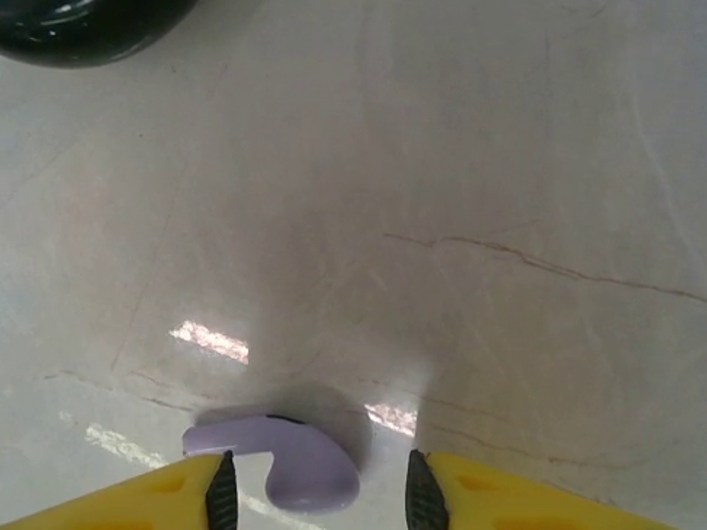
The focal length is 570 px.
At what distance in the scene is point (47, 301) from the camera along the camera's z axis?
0.337ft

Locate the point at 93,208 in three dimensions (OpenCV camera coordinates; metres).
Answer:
(-0.044, -0.010, 0.094)

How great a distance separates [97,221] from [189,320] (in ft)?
0.076

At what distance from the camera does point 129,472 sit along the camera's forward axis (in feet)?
0.372

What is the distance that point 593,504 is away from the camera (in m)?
0.073

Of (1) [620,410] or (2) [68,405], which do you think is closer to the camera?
(1) [620,410]

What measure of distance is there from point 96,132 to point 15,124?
0.016m

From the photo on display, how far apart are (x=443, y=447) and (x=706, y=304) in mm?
44

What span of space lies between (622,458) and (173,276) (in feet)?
0.253

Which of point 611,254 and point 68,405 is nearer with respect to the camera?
point 611,254

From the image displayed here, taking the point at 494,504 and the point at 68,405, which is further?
the point at 68,405

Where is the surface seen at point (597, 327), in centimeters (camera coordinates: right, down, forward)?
(3.5, 0.9, 8.4)

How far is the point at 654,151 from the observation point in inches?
2.94

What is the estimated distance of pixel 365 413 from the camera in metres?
0.097

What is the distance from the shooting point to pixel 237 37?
8.0 centimetres

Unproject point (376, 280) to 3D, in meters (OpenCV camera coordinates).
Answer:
(0.003, 0.002, 0.088)

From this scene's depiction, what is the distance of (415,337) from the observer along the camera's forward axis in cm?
9.0

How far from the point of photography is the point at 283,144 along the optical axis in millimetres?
84

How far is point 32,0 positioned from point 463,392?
0.081 m

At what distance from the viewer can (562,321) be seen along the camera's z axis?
0.277 feet
